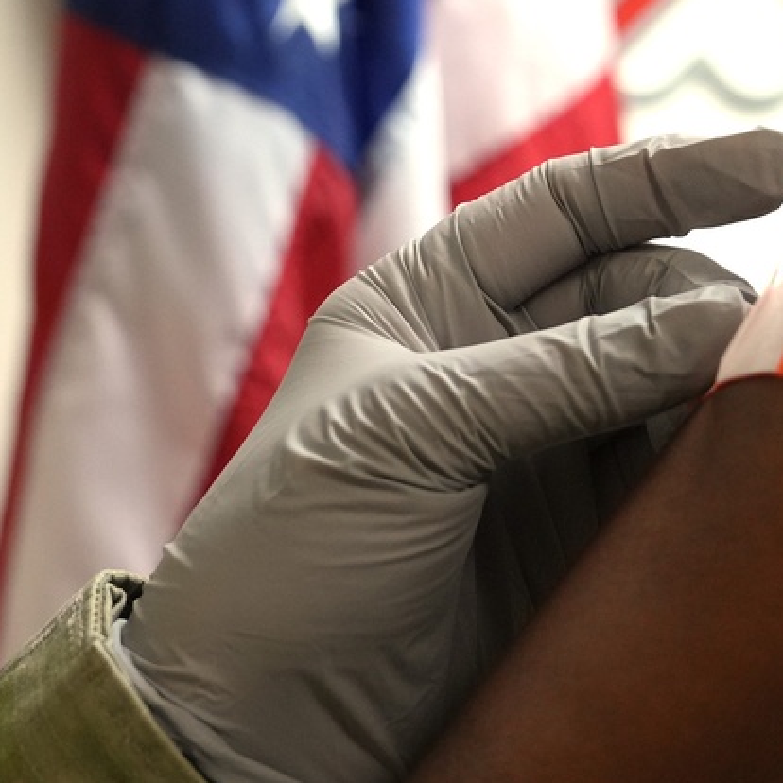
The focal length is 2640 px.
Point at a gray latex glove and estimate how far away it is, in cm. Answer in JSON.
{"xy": [437, 469], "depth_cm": 51.7}
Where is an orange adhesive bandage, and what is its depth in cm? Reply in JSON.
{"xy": [776, 326], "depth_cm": 49.2}
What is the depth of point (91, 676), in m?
0.511
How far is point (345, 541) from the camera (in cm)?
51.1
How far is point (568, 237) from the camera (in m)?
0.569
